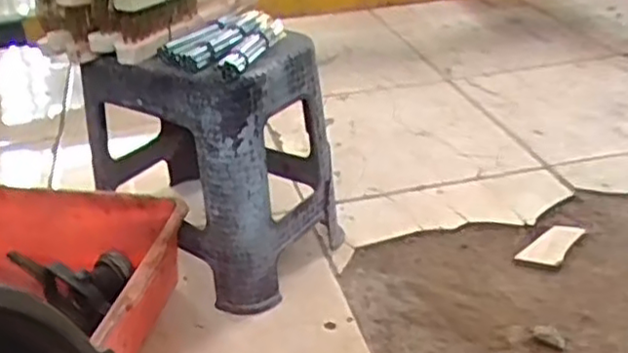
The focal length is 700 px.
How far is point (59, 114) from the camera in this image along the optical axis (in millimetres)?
1453

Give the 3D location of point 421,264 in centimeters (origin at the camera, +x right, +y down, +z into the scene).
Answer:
(14.4, 11.8, 94.7)

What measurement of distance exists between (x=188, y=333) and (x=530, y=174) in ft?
1.97

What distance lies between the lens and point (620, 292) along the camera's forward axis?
2.868 ft

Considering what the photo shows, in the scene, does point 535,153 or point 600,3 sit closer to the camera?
point 535,153

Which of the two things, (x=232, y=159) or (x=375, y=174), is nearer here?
(x=232, y=159)

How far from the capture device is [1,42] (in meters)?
1.50

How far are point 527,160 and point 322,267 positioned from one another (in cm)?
43.1

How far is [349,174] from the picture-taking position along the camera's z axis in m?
1.15

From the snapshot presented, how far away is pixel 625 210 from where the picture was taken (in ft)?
3.37

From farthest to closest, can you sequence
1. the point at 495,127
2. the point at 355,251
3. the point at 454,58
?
1. the point at 454,58
2. the point at 495,127
3. the point at 355,251

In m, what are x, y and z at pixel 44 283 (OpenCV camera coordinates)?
(-0.339, 0.135, 0.867)

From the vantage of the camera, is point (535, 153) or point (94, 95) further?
point (535, 153)

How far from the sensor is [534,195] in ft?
3.52

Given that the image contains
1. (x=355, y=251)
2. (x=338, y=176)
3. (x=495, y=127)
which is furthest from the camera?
(x=495, y=127)

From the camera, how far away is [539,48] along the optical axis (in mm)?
1594

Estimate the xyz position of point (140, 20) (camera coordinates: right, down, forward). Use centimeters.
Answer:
(-20.3, -18.2, 81.3)

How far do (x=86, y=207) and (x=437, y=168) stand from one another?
0.57 metres

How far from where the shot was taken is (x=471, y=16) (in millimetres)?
1737

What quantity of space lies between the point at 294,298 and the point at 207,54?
1.066 feet

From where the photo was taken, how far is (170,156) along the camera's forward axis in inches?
43.01

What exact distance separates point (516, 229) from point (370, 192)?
227mm

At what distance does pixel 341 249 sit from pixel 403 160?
0.29m
